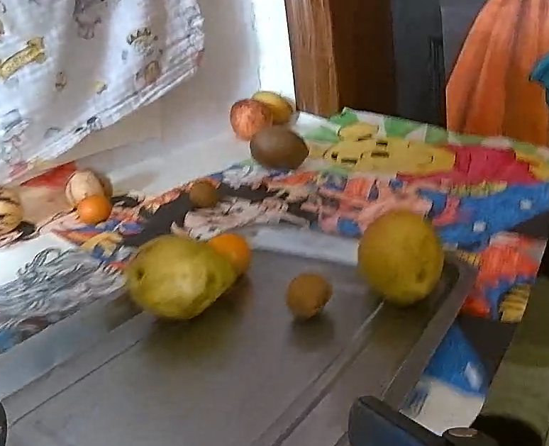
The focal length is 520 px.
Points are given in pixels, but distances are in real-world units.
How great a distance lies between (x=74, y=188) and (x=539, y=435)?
736mm

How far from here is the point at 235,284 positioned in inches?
13.96

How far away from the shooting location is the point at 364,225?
444mm

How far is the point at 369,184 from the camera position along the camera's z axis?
517 mm

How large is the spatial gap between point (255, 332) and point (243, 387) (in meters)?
0.050

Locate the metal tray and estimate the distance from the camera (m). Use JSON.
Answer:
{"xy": [171, 422], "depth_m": 0.235}

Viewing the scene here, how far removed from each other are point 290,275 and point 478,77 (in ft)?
2.195

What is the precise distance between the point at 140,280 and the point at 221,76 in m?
0.551

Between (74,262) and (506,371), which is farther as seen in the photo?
(506,371)

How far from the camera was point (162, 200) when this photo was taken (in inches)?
20.91

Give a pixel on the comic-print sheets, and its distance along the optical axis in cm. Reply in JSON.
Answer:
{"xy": [419, 188], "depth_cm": 48.2}

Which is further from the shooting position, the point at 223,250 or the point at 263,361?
the point at 223,250

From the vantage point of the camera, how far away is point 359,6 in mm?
818

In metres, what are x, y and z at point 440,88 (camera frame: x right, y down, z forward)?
(0.304, -0.242, 0.907)

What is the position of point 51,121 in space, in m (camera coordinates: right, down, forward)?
(-0.244, -0.118, 0.549)

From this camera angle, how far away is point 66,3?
1.719ft

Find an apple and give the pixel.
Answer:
[250, 118]

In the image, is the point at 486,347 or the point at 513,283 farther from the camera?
the point at 513,283

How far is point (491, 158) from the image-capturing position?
605 mm

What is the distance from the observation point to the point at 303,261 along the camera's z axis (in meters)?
0.381

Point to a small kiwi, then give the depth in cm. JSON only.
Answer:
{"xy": [308, 295], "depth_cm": 30.5}
